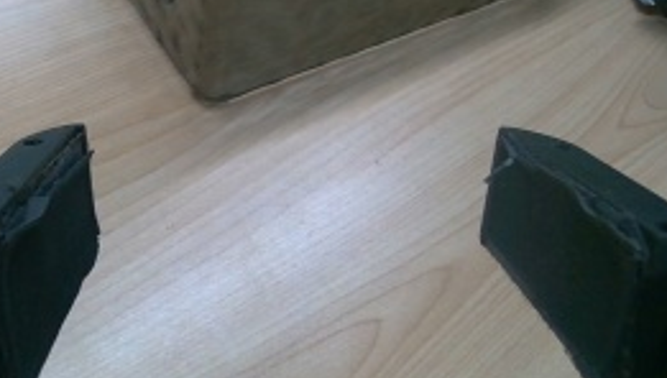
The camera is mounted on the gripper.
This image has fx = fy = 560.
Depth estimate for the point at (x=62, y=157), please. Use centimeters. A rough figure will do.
9 centimeters
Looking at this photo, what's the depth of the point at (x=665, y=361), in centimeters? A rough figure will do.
8 centimeters
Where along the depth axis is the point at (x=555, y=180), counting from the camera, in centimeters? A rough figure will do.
9 centimeters
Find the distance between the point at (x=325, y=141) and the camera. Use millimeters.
249 millimeters
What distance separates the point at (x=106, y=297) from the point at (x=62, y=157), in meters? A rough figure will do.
0.11 meters
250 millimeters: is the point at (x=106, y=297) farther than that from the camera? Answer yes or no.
no
